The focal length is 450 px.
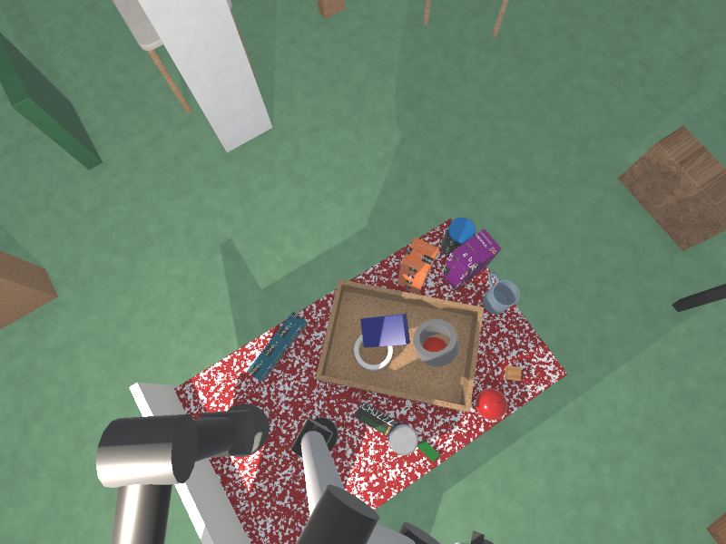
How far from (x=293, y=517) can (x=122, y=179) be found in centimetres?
186.9

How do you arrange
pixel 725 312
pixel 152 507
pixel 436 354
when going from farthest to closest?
pixel 725 312 → pixel 436 354 → pixel 152 507

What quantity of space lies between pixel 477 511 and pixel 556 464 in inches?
14.77

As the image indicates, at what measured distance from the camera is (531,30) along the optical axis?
243.2cm

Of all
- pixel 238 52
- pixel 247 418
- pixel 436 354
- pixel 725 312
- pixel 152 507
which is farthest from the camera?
pixel 725 312

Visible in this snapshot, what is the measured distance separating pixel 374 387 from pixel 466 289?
14.77 inches

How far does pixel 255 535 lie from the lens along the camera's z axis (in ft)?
3.525

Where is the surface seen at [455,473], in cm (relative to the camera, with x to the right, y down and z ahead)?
(37.5, 82.1, 182.3)

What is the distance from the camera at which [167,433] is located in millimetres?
622

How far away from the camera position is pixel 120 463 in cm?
60.8

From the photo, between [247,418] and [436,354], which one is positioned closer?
[247,418]

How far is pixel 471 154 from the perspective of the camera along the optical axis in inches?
87.74

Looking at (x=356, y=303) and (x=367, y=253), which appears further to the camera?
(x=367, y=253)

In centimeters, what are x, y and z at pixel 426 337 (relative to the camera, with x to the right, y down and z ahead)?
(16.3, 16.7, 114.0)

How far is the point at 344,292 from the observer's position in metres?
1.234

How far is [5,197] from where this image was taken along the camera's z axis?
221.8cm

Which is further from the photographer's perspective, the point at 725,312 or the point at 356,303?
the point at 725,312

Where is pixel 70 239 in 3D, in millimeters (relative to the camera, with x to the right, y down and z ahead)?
(-1402, -154, 2147)

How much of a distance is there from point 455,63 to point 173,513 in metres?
2.501

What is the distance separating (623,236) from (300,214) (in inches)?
59.94

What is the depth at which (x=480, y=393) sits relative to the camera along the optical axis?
1.115m

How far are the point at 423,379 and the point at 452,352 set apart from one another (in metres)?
0.148

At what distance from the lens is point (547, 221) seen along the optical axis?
6.956ft
